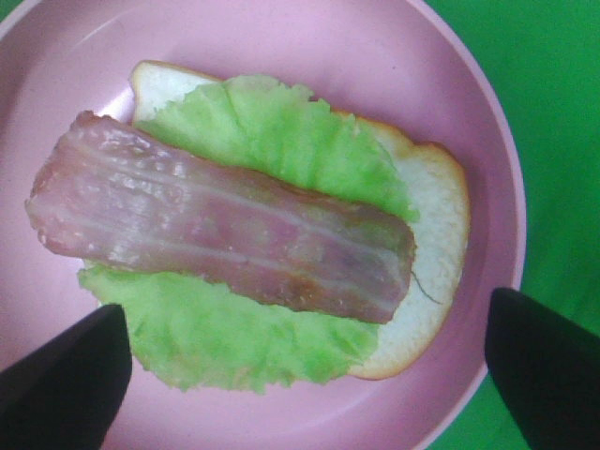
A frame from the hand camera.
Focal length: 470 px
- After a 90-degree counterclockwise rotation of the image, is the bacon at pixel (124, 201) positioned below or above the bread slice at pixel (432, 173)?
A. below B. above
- A.
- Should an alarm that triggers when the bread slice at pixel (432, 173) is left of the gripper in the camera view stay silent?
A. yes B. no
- A.
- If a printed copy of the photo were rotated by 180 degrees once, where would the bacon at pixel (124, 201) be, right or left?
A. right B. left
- A.
